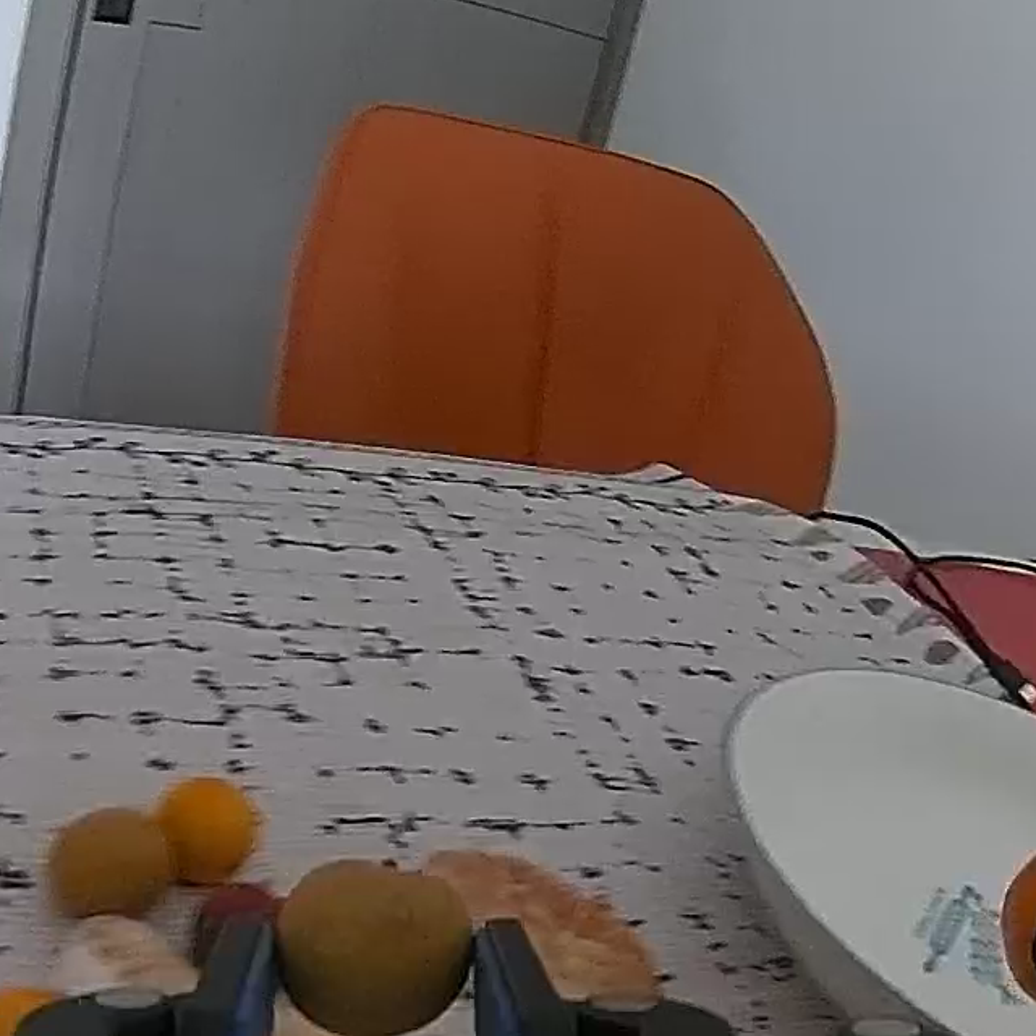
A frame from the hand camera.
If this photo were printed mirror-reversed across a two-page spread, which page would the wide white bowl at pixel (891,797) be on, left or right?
left

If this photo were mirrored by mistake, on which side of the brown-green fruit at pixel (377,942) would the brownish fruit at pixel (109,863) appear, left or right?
right

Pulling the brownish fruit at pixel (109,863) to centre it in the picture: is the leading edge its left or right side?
right

